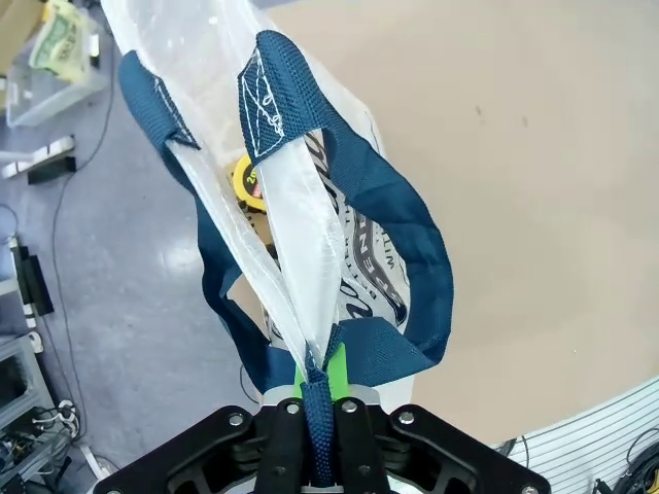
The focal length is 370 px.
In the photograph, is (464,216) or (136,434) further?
(136,434)

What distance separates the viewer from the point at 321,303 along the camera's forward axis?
0.384 ft

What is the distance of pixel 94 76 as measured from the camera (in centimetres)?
117.4

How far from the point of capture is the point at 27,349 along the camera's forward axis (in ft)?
4.44

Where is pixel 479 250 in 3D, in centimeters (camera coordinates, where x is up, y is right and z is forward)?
(0.2, 16.8, 39.6)

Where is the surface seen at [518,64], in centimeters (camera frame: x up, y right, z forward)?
(21.7, 21.8, 35.4)

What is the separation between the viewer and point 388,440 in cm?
9.4

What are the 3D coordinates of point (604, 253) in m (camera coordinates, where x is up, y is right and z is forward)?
(-0.002, 0.348, 0.382)

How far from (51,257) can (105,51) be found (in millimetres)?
922

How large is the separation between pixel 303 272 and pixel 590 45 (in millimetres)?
485

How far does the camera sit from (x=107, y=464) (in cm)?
152.9

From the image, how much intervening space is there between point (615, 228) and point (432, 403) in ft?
1.07

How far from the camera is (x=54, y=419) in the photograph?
138.7cm

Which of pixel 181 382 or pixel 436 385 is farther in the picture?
pixel 181 382

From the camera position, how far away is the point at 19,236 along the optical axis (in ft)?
4.41

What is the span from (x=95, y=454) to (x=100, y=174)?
4.827ft

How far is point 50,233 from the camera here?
1.33m

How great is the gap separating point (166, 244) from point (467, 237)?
45.84 inches

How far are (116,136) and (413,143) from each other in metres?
1.29

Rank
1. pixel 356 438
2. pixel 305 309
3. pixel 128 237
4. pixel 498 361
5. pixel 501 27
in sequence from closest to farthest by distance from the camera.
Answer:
pixel 356 438
pixel 305 309
pixel 501 27
pixel 498 361
pixel 128 237

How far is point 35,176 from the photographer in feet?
4.17

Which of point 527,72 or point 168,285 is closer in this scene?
point 527,72

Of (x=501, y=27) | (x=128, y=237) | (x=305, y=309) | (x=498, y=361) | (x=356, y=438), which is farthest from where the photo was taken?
(x=128, y=237)
